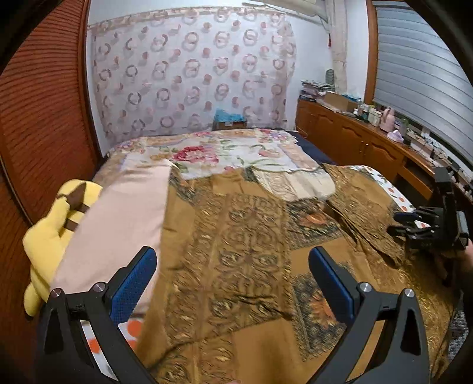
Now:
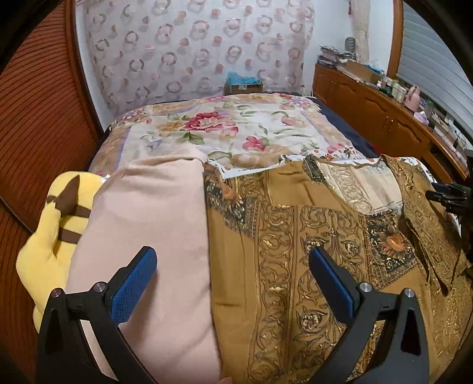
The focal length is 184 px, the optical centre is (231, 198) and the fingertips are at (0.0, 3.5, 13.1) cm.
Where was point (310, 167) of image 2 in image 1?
[247, 173]
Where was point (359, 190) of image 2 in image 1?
[287, 186]
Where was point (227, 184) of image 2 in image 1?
[185, 181]
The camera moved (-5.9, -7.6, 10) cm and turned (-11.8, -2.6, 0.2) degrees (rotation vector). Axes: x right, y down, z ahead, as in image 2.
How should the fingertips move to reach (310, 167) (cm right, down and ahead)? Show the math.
In image 1: (247, 173)
Lens distortion: too large to triangulate
Estimated depth ≈ 22.4 cm
Right of the camera ≈ 10.4 cm
Down from the camera ≈ -4.1 cm
Offset = (right, down, depth) - fingertips = (10.4, -4.1, 22.4) - (0.0, 3.5, 13.1) = (10.4, -7.6, 9.3) cm
Between the fingers? no
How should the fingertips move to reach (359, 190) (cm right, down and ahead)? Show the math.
In image 1: (287, 186)
Lens distortion: too large to triangulate
Estimated depth ≈ 20.6 cm
Right of the camera ≈ 17.5 cm
Down from the camera ≈ -1.2 cm
Offset = (right, down, depth) - fingertips = (17.5, -1.2, 20.6) - (0.0, 3.5, 13.1) = (17.5, -4.7, 7.5) cm
Between the fingers? no
